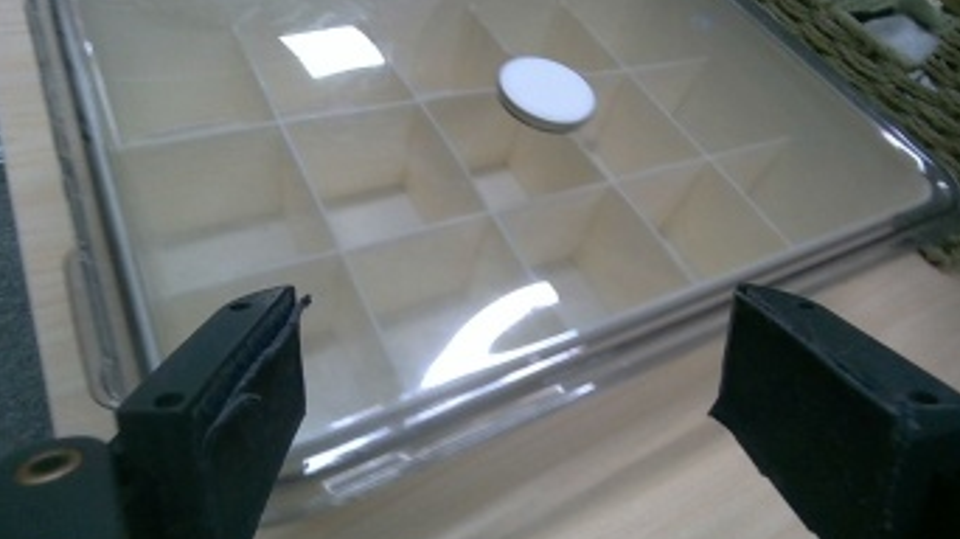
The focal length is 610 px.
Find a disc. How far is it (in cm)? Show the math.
Pixel: (545, 91)
Edges: (498, 71), (591, 117)
Span in pixels = √((591 − 498)² + (117 − 71)²) = 104 px
Real span ≈ 3.7 cm
Distance = focal length × real span / span in pixels = 610 × 3.7 / 104 = 21.7 cm
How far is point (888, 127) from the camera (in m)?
0.26
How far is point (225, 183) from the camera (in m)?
0.24
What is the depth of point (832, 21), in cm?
35.0
